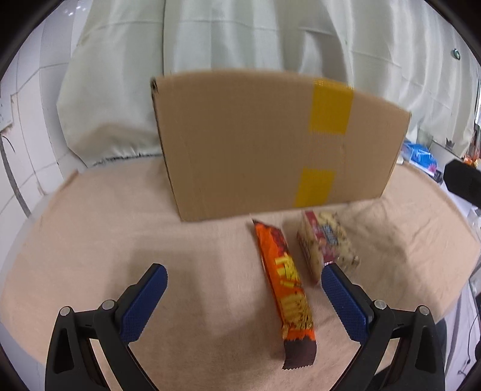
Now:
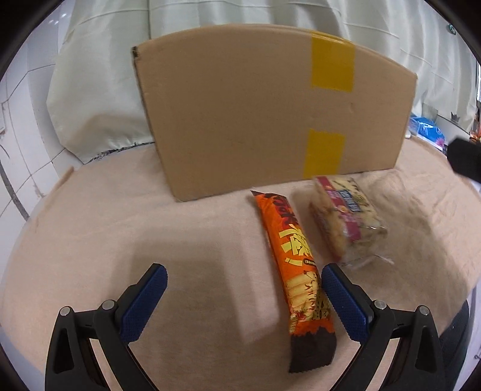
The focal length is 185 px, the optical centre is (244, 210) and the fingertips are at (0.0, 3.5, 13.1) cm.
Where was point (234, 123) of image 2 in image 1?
[239, 161]
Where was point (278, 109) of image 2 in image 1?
[278, 150]
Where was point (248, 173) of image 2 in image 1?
[247, 201]
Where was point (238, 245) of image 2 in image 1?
[236, 265]
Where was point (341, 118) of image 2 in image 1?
[333, 157]
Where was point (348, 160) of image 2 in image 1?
[337, 192]
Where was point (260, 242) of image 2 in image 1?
[256, 265]
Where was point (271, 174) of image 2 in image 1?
[268, 203]
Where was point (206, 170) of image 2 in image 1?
[211, 199]
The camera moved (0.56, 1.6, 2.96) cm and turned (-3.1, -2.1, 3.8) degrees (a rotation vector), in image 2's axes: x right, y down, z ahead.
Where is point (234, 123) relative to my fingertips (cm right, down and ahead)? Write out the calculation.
In image 1: (239, 161)
Lens distortion: too large to triangulate
Estimated depth ≈ 14.2 cm
Right of the camera ≈ -0.8 cm
Down from the camera ≈ -7.2 cm
From the fingertips = (right, down, depth) − fingertips = (-0.8, -7.2, 14.2) − (0.0, 3.5, 13.1) = (-0.8, -10.7, 1.1) cm
Would closing now pinch that exact spot? no
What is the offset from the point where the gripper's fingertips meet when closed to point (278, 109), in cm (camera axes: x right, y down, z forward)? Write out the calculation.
In image 1: (278, 150)
Lens distortion: too large to triangulate
Estimated depth ≈ 13.9 cm
Right of the camera ≈ 2.9 cm
Down from the camera ≈ -8.5 cm
From the fingertips = (right, down, depth) − fingertips = (2.9, -8.5, 13.9) − (0.0, 3.5, 13.1) = (2.9, -12.0, 0.8) cm
Would closing now pinch that exact spot? no
